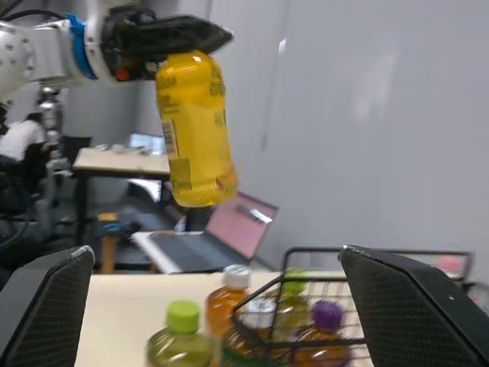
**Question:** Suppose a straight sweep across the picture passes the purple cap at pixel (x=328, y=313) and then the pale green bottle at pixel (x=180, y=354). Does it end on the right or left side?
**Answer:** left

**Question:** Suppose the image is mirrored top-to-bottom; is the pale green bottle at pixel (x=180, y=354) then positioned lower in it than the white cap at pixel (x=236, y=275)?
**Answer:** no

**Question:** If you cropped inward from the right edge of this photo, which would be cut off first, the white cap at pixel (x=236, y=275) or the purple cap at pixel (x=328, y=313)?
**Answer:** the purple cap

